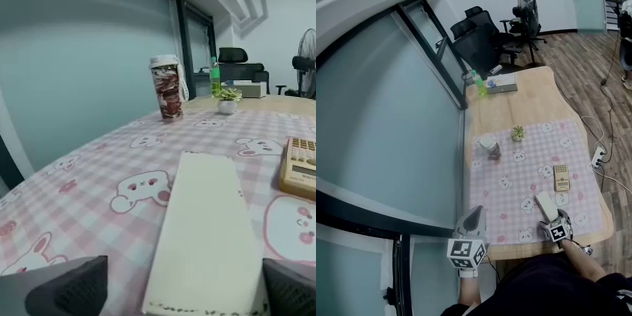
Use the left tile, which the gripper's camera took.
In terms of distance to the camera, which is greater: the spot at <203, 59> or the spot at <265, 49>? the spot at <265, 49>
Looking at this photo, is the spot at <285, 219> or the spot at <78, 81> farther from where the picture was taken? the spot at <78, 81>
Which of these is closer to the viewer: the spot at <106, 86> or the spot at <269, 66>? the spot at <106, 86>
